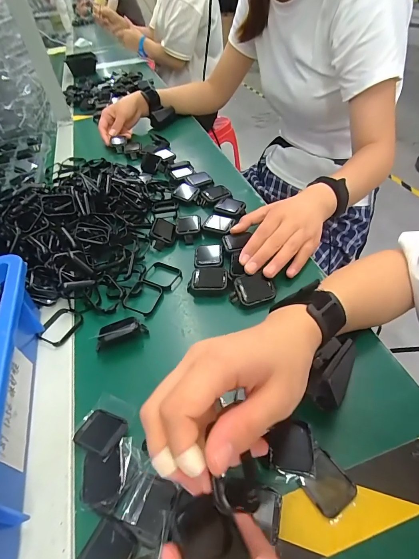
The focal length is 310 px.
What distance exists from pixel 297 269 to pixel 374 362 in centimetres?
12.9

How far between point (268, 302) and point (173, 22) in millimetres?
1198

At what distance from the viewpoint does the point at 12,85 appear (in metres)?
0.72

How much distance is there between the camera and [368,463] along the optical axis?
0.24 m

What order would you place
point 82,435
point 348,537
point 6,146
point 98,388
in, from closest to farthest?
point 348,537
point 82,435
point 98,388
point 6,146

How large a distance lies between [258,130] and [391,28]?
2.36m

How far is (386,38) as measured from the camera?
44.0 cm

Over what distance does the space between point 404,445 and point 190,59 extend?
1446mm

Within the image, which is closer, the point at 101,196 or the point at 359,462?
the point at 359,462

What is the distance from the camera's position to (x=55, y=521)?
227mm

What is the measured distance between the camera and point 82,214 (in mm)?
441

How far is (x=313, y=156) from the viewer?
0.70 metres

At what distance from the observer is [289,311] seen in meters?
0.25

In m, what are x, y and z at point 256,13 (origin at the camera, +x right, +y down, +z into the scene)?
(0.092, -0.515, 0.600)

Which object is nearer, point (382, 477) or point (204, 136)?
point (382, 477)

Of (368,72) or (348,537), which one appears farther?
(368,72)

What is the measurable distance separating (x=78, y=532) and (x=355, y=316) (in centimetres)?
28.5

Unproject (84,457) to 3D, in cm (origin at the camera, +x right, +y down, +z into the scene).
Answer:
(-10.1, 14.4, 25.0)

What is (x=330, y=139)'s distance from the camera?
669mm

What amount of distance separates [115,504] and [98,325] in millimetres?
178

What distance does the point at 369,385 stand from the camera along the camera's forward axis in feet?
0.92

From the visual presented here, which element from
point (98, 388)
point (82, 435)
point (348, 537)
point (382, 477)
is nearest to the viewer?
point (348, 537)

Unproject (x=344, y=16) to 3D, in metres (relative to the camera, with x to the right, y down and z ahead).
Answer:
(0.199, -0.385, 0.455)
